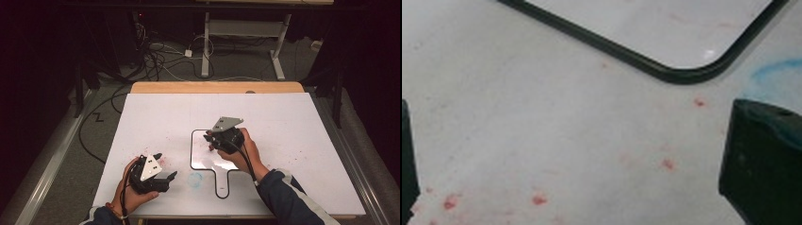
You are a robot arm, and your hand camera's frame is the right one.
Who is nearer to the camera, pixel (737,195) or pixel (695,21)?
pixel (737,195)
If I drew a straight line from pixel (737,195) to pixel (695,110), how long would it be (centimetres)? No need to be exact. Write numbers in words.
seven centimetres
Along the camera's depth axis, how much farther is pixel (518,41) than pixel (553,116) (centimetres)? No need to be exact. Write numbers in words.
three centimetres
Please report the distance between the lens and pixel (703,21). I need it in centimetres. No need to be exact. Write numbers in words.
nineteen centimetres
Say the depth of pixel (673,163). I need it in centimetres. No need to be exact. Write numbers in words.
fifteen centimetres
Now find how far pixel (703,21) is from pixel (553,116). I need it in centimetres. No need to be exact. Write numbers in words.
seven centimetres
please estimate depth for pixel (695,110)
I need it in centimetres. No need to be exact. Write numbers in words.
seventeen centimetres
